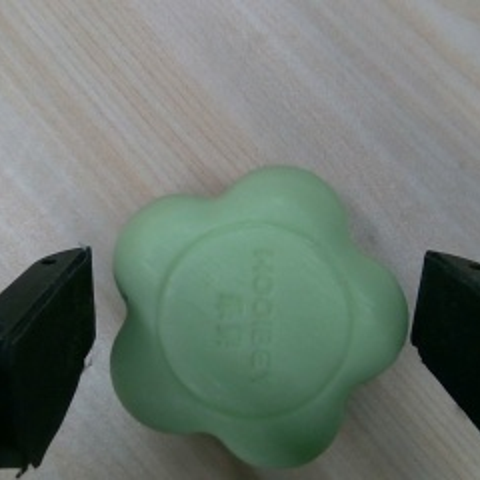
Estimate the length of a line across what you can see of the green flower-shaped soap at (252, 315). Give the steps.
Actual size ≈ 5.9 cm
Opposite edges: (126, 311), (406, 322)
Size in pixels = √((406 - 126)² + (322 - 311)²) = 280 px
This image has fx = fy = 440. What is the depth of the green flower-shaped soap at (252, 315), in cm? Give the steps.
Depth = focal length · actual size / size in pixels = 440 · 5.9 / 280 = 9.3 cm
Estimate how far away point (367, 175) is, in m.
0.123
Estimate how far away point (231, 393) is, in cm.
8.7
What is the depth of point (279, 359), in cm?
8.7
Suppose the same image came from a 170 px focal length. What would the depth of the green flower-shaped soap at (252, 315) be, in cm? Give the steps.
Depth = focal length · actual size / size in pixels = 170 · 5.9 / 280 = 3.6 cm
